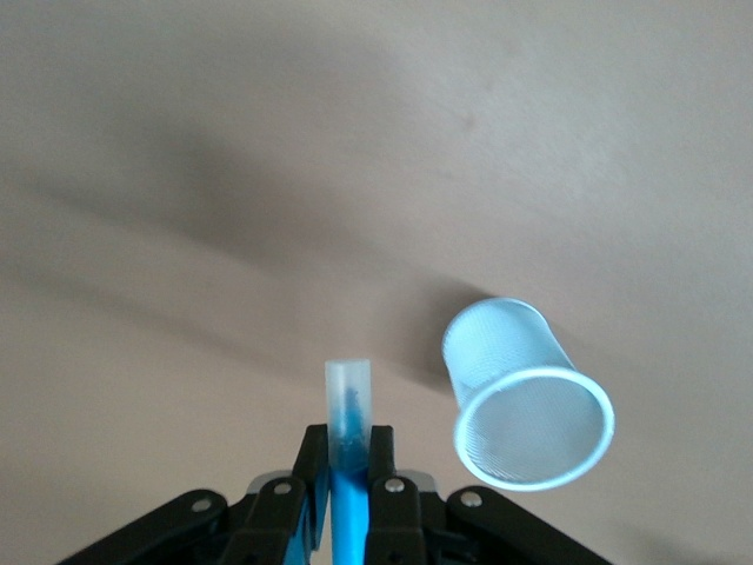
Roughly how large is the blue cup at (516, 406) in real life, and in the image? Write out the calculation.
Real size ≈ 12.4 cm
Edges: (449, 324), (575, 478)
Size in the image = √((575 − 449)² + (478 − 324)²) = 199 px
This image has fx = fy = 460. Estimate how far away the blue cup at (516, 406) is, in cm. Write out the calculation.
Depth = focal length × real size / size in the image = 460 × 12.4 / 199 = 28.7 cm
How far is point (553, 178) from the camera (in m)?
0.290
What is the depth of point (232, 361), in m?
0.347
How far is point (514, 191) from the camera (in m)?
0.293
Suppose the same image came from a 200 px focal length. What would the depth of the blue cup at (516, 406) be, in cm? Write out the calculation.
Depth = focal length × real size / size in the image = 200 × 12.4 / 199 = 12.5 cm
